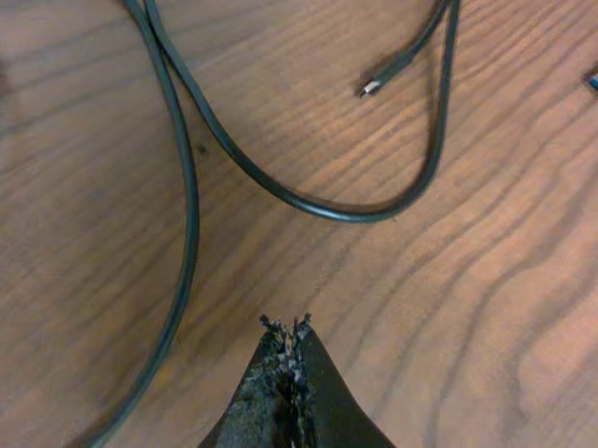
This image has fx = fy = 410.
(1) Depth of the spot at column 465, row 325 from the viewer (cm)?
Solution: 16.3 centimetres
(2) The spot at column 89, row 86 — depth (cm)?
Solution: 15.9 centimetres
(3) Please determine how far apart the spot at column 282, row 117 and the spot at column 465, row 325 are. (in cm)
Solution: 11.2 centimetres
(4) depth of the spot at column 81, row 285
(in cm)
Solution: 13.8 centimetres
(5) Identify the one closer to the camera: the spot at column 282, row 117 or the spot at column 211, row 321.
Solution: the spot at column 211, row 321
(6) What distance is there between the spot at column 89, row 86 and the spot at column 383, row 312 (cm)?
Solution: 14.8 centimetres
